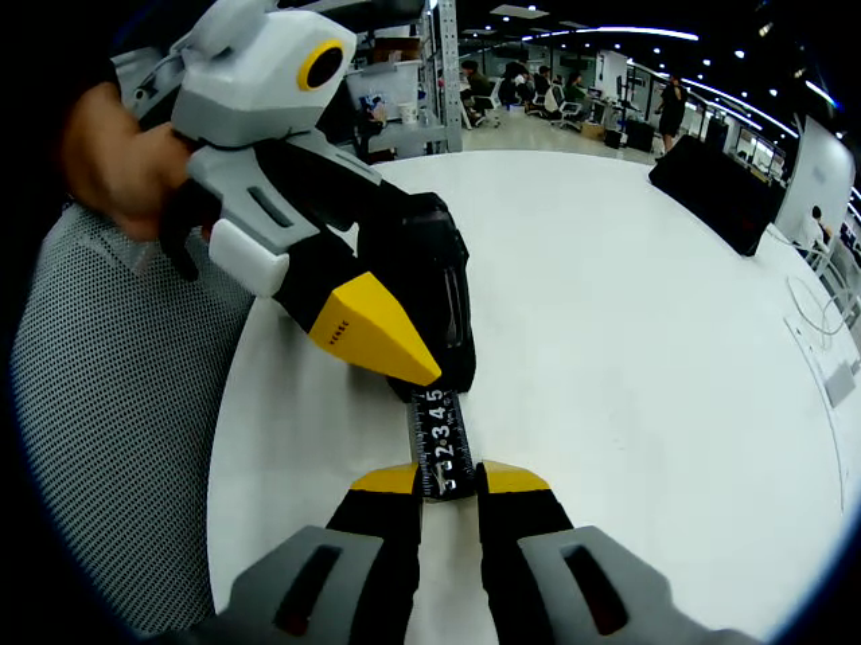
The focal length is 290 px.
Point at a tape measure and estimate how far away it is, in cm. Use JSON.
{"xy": [440, 446], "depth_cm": 11.9}
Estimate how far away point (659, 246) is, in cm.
22.9
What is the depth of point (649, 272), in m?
0.20
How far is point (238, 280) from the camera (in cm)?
8.6
